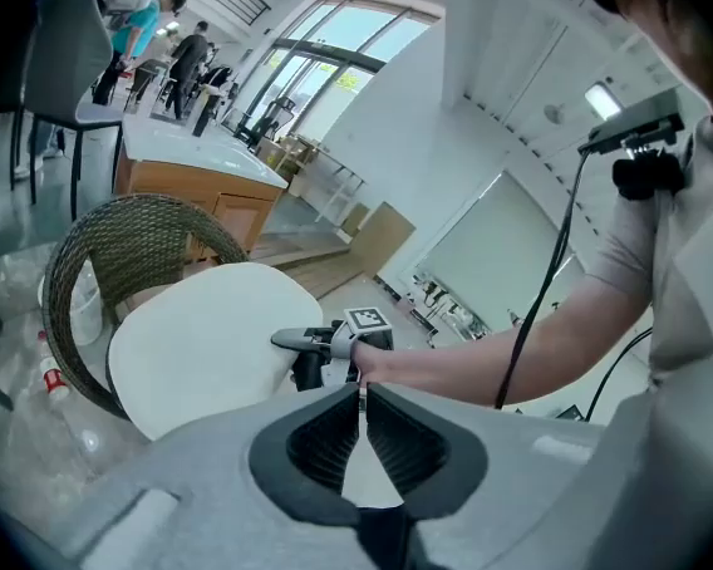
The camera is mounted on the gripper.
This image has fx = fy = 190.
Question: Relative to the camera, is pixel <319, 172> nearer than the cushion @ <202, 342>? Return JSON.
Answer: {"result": false}

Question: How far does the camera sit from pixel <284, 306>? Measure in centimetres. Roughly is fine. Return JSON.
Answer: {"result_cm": 39}

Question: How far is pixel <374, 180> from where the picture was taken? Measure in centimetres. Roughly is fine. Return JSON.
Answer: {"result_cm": 260}

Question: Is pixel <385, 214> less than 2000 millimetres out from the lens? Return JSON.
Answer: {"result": false}

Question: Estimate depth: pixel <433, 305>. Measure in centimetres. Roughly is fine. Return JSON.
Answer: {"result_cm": 273}

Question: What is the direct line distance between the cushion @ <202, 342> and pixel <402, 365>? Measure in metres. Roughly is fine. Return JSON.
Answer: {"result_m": 0.30}

